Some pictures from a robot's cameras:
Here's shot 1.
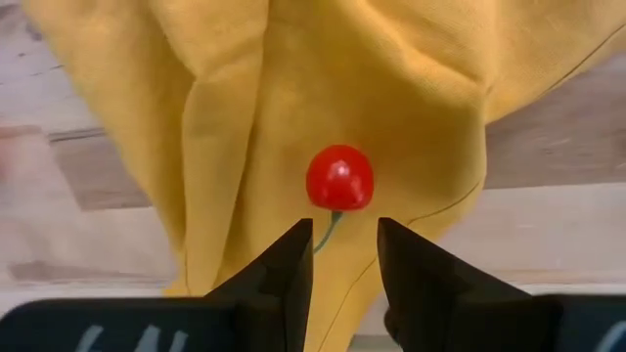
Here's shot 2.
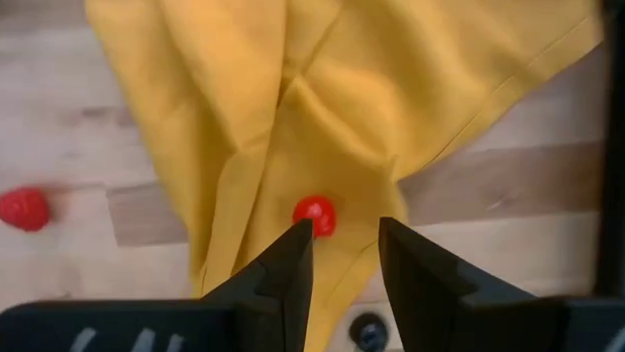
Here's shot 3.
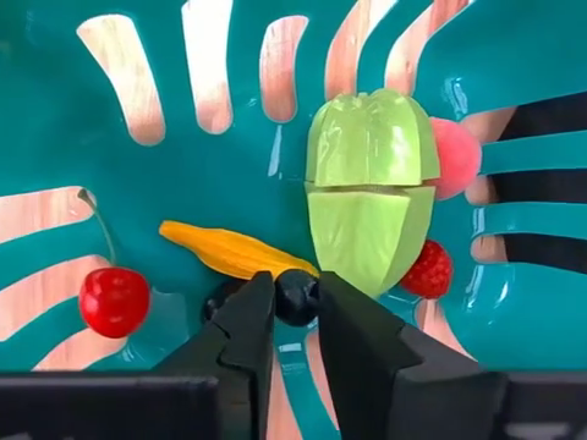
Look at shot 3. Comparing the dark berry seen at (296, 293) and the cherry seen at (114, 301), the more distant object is the cherry.
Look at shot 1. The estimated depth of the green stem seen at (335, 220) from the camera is 134 millimetres.
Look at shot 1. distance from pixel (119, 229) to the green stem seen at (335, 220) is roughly 108 millimetres
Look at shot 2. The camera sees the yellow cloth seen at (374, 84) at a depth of 182 millimetres.
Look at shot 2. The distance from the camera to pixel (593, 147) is 196 millimetres.
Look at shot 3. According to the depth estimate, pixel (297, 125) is 161 millimetres from the camera.
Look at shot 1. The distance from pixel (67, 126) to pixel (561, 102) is 197 millimetres.
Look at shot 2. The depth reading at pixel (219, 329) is 37 millimetres.
